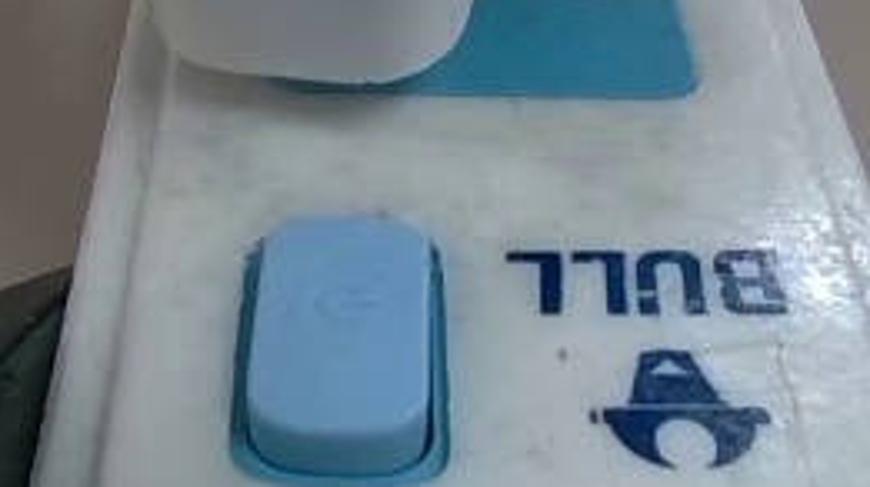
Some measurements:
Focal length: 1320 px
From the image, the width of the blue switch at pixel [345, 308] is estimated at 0.5 in.
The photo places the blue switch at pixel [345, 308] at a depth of 3.2 in.
